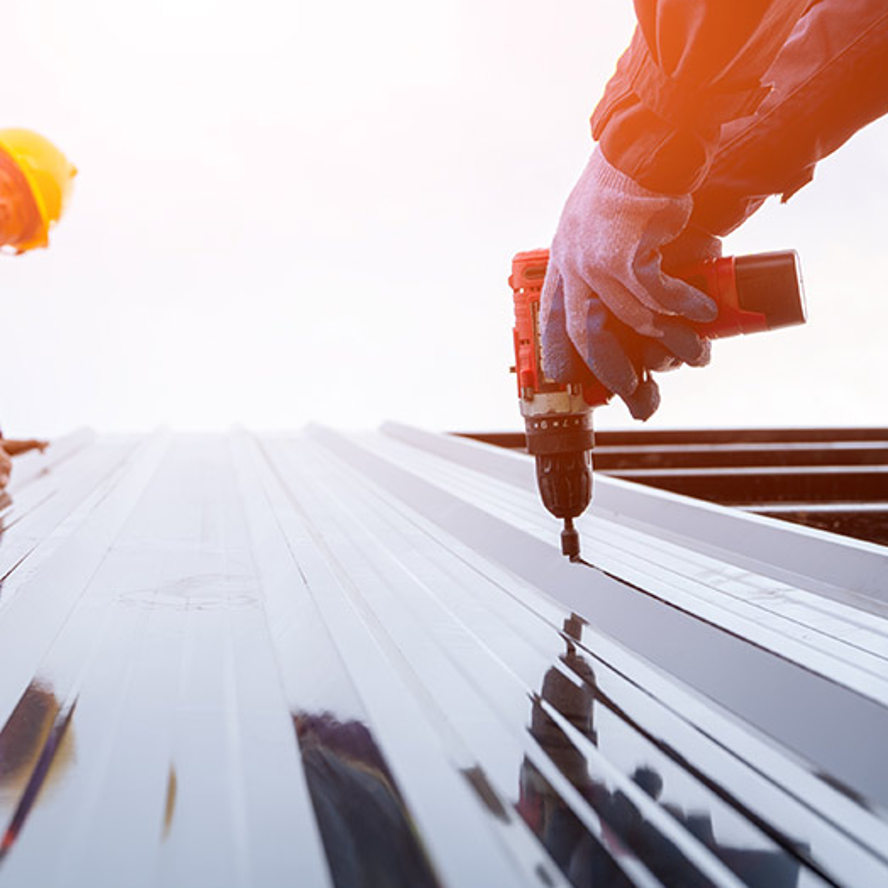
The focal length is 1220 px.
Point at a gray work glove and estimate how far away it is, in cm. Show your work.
Pixel: (619, 288)
Edge pixels: (604, 156), (629, 414)
Span in the image = √((629 − 604)² + (414 − 156)²) = 259 px
Real span ≈ 19.4 cm
Depth = focal length × real span ÷ span in the image = 1220 × 19.4 ÷ 259 = 91.4 cm
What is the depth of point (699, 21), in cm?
75.8
